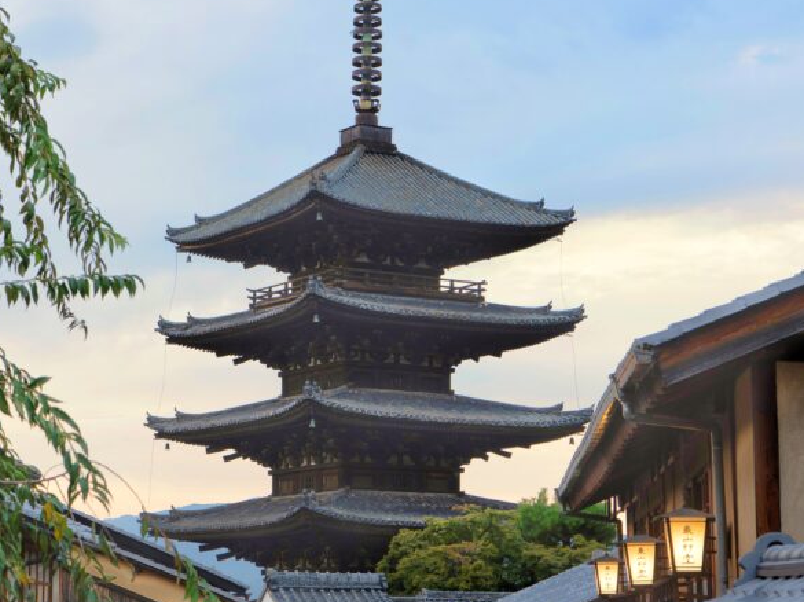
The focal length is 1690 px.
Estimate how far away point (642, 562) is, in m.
12.695
